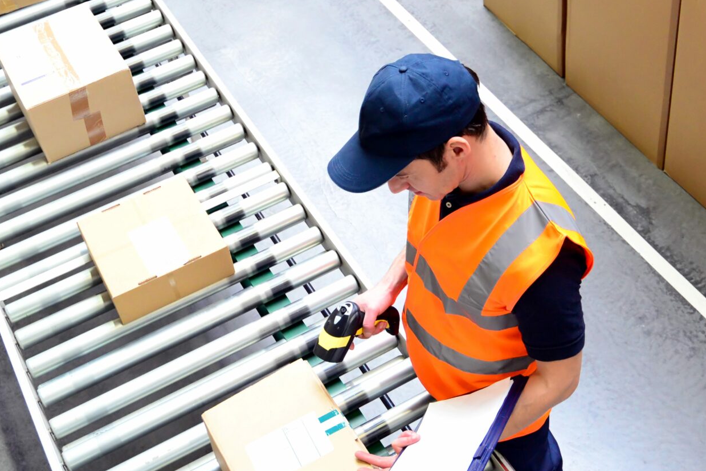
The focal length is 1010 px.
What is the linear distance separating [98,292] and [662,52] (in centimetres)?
267

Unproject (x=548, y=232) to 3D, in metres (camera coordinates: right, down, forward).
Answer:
(0.45, -0.01, 2.31)

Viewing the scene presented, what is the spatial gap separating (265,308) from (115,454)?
3.55ft

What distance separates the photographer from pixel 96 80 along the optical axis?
13.5 feet

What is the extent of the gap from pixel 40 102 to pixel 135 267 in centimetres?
89

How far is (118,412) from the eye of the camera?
4695 millimetres

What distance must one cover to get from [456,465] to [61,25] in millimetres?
2887

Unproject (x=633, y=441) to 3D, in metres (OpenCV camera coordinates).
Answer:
(1.11, 0.81, 4.03)

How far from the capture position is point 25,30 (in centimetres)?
449

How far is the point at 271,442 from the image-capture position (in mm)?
2962

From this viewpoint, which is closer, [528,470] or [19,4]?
[528,470]

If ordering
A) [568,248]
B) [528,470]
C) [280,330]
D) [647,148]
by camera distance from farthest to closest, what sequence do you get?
[647,148]
[280,330]
[528,470]
[568,248]

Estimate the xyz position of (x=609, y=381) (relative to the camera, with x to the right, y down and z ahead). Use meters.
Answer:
(1.07, 0.60, 4.22)

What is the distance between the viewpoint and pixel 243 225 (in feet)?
13.3

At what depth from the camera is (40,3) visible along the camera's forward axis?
5060mm

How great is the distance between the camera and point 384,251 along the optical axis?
4867 mm

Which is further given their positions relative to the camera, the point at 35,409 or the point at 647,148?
the point at 647,148

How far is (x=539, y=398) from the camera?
252 cm

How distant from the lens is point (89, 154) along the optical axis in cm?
440

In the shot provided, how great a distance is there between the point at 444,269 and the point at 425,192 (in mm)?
234

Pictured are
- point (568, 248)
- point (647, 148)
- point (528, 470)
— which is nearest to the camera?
point (568, 248)

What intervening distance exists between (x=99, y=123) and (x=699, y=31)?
102 inches

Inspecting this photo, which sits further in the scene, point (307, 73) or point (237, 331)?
point (307, 73)
